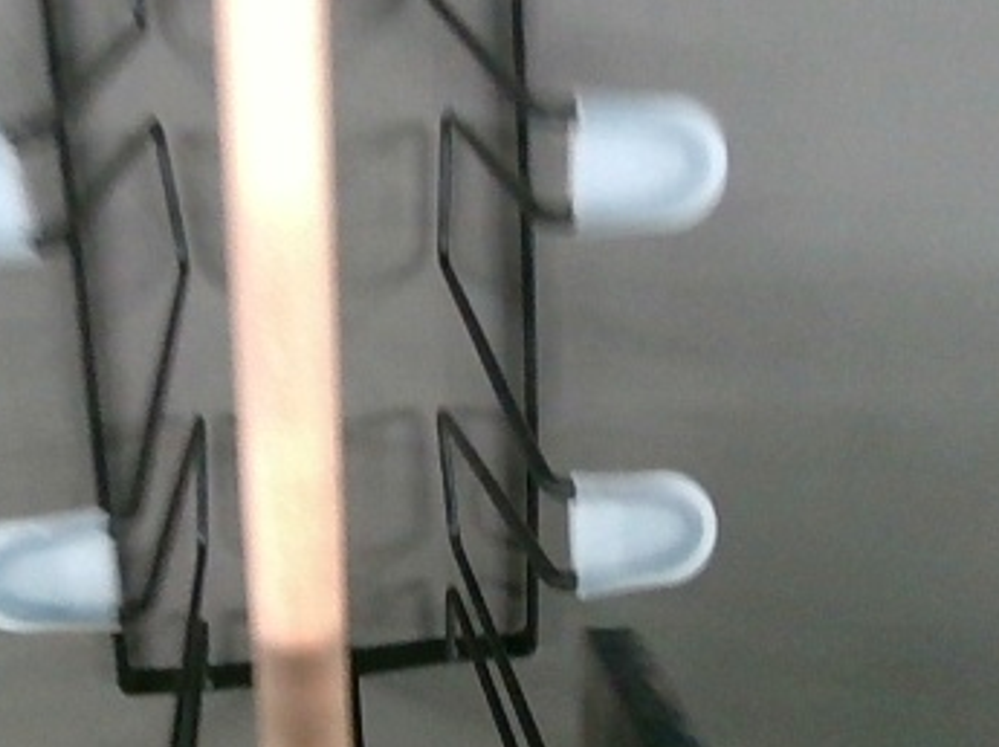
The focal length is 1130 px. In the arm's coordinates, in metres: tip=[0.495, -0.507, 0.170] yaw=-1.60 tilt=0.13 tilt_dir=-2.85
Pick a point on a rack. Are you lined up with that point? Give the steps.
Rack: pixel (178, 250)
Going straight down, the gripper lands at: (272, 600)
Error right in the picture ~ -0.029 m
Error up in the picture ~ 0.038 m
Picture right, in the arm's axes = (cos(yaw), sin(yaw)) = (cos(-1.60), sin(-1.60)) = (-0.029, -1.000)
Picture up, in the arm's axes = (-sin(yaw), cos(yaw)) = (1.000, -0.029)
Move = error right * picture right + error up * picture up = -0.029 * (-0.029, -1.000) + 0.038 * (1.000, -0.029) = (0.039, 0.028) m
Goal = tip + move = (0.495, -0.507) + (0.039, 0.028) = (0.534, -0.479) m
Length of the move = sqrt(0.039**2 + 0.028**2) = 0.048 m
Lined up (within 0.02 m)? 0.048 >= 0.02, so no
